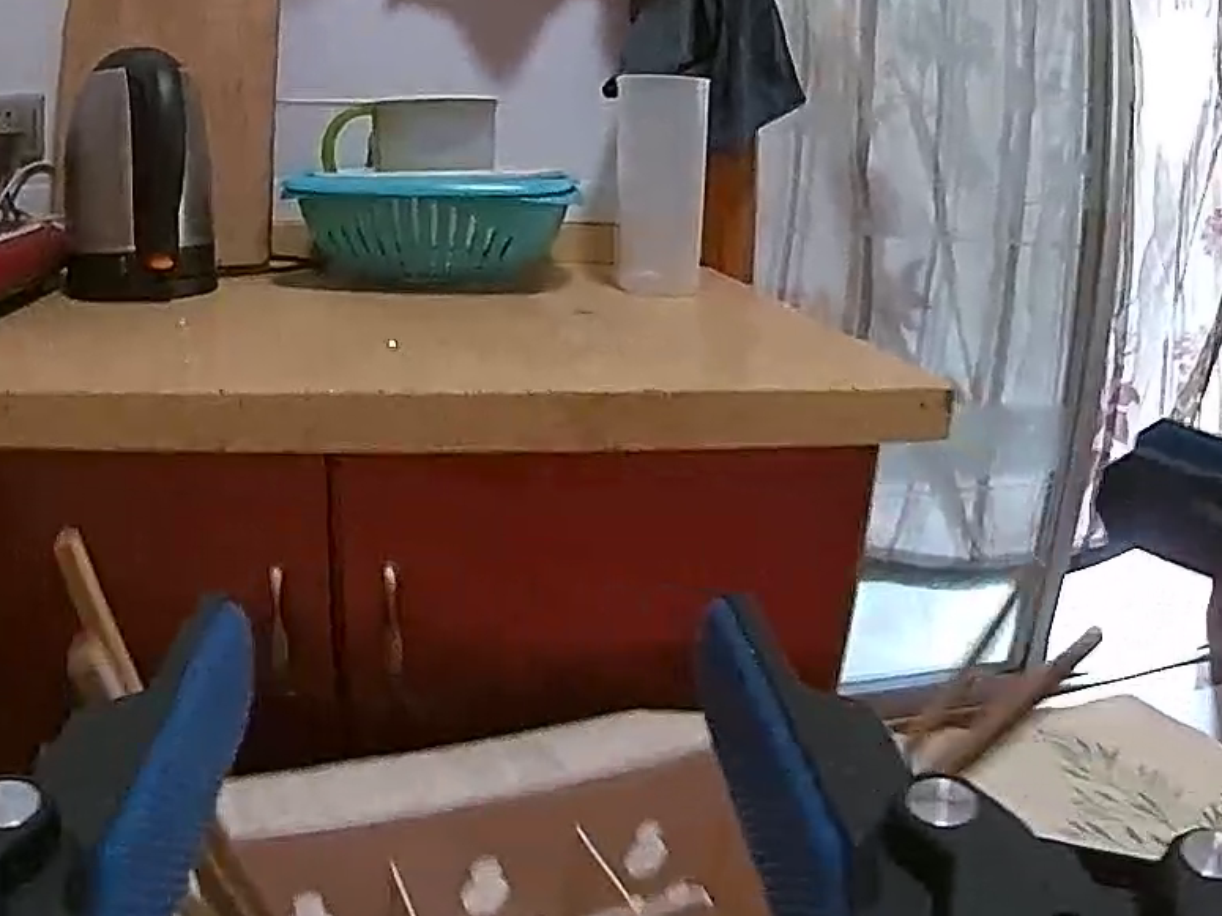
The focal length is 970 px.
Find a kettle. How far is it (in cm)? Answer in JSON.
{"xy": [141, 191], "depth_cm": 80.0}
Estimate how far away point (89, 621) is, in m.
0.244
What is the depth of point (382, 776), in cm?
51.8
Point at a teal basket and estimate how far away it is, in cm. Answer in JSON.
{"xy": [377, 226], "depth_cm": 86.0}
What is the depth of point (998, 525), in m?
1.468
